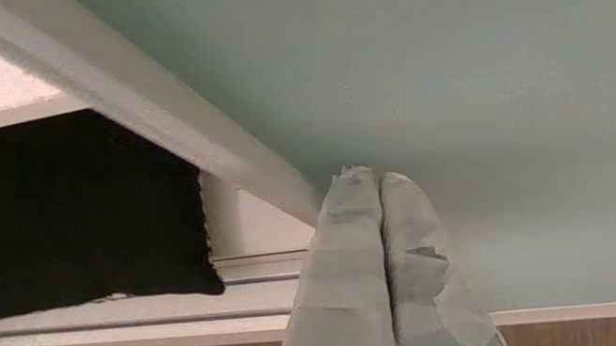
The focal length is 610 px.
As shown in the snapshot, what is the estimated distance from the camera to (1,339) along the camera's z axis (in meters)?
0.845

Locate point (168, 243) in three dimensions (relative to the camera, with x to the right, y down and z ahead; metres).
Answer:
(-0.161, 0.083, 0.701)

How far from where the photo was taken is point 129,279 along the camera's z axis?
70.9 centimetres

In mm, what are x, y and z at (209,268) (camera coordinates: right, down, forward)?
(-111, 109, 686)

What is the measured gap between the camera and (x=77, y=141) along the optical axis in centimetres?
78.1

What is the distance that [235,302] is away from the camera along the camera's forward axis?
0.748m

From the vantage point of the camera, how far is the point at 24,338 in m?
0.833

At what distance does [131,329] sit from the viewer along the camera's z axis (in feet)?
2.578

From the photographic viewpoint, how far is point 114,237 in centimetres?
72.6

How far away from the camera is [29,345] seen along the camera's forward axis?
83.0 cm

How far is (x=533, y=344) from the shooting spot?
69.6 centimetres

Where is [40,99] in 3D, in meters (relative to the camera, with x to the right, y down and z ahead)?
(-0.134, -0.037, 0.310)
